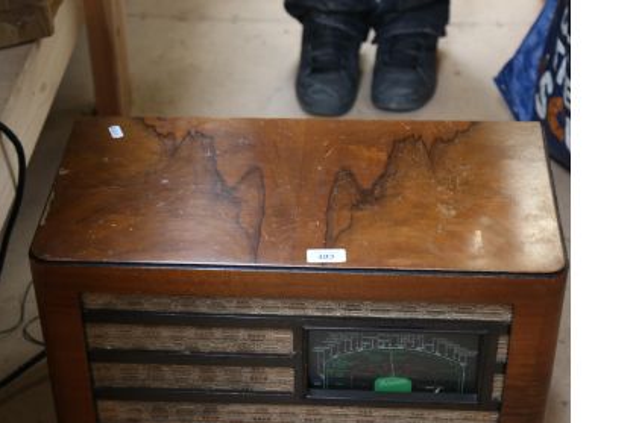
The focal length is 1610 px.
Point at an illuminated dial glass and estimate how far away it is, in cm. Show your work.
Position in the image: (393, 361)
Opposite edges: (308, 358), (477, 364)
Size in pixels = sqrt((477 - 308)^2 + (364 - 358)^2) = 169 px
Real size: about 17.8 cm
Depth = focal length * real size / size in pixels = 1610 * 17.8 / 169 = 169.6 cm
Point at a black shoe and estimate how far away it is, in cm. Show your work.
Position in the image: (330, 64)
Opposite edges: (324, 115), (336, 17)
Size in pixels = sqrt((336 - 324)^2 + (115 - 17)^2) = 99 px
Real size: about 15.2 cm
Depth = focal length * real size / size in pixels = 1610 * 15.2 / 99 = 247.2 cm
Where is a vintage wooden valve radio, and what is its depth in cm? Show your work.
Position in the image: (304, 310)
Opposite edges: (40, 300), (559, 314)
Size in pixels = sqrt((559 - 40)^2 + (314 - 300)^2) = 519 px
Real size: about 54.9 cm
Depth = focal length * real size / size in pixels = 1610 * 54.9 / 519 = 170.3 cm
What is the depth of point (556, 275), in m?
1.600
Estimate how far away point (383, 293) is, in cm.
161.1
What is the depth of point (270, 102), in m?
2.506
